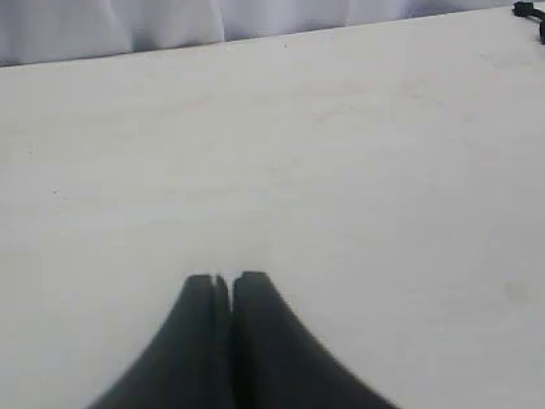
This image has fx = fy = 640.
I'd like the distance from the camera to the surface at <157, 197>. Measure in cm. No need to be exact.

It's about 45 cm away.

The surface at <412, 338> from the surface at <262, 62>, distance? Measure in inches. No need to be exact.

14 in

